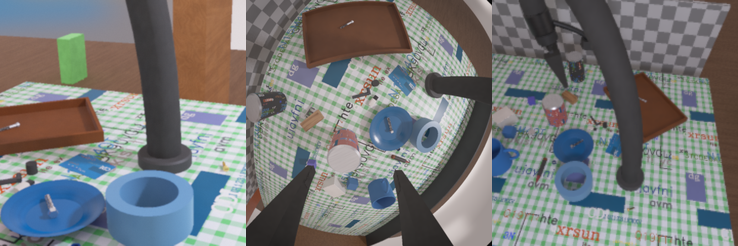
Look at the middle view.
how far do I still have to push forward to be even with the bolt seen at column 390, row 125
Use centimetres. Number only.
20.7
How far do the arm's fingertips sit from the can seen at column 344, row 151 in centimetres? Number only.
10.6
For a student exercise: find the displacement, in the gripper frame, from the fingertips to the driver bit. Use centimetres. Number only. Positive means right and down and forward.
[-14.5, -1.1, 19.0]
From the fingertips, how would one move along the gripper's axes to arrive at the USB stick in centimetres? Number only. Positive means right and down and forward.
[3.4, -2.6, 21.6]
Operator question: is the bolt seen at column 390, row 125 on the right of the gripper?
Yes
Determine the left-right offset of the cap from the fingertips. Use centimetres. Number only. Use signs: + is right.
3.7
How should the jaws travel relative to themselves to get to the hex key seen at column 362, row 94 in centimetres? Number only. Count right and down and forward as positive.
[0.6, -4.4, 21.5]
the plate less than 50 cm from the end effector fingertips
Yes
